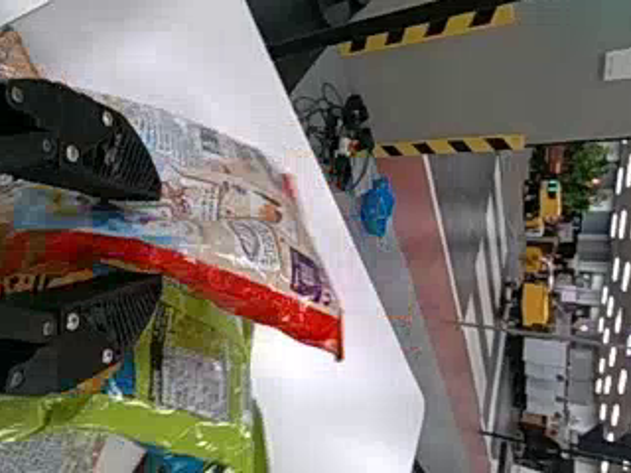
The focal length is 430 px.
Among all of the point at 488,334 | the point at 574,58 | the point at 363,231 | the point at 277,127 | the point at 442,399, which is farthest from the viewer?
the point at 488,334

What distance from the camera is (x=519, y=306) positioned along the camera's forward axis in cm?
852.3

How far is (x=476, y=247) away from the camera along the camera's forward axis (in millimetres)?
5596

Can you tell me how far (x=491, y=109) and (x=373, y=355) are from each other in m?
1.68

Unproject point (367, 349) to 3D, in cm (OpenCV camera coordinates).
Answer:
(9.5, 21.0, 79.6)

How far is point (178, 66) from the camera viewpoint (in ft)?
1.20

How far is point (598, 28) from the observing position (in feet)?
5.63

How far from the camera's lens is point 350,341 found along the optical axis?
73.2 centimetres

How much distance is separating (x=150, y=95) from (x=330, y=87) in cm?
189.5

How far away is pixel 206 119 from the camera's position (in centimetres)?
39.9

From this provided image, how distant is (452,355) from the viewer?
494.7 cm

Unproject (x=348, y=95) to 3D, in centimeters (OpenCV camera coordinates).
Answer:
(16.7, -74.4, 226.2)

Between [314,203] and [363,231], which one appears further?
[363,231]

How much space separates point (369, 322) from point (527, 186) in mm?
9837

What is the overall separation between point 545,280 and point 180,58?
33.598 ft

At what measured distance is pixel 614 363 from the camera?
32.254 ft

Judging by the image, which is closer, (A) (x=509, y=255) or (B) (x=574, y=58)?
(B) (x=574, y=58)

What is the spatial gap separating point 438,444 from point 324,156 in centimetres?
391.9

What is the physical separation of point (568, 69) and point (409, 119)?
2.388ft

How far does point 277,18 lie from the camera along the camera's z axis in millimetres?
1729

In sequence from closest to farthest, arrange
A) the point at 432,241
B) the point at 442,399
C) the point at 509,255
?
the point at 432,241 → the point at 442,399 → the point at 509,255

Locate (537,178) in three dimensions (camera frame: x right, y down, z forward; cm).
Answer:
(474.6, -125.1, 937.2)

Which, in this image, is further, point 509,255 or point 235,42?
point 509,255
